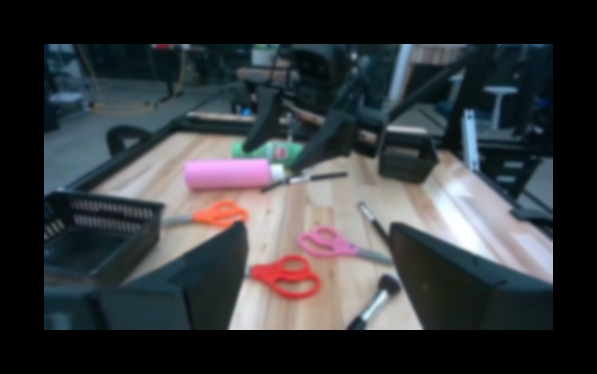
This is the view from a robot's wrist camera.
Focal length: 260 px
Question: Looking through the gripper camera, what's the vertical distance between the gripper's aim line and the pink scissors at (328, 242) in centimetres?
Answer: Roughly 12.7 cm down.

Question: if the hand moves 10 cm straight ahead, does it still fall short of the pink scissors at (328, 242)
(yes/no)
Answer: Yes.

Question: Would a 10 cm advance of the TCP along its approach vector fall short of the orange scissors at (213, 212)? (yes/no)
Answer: Yes.

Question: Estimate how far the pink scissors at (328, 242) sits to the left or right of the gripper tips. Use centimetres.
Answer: About 2.6 cm right, I think.

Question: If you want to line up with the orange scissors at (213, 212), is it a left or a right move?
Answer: The answer is left.

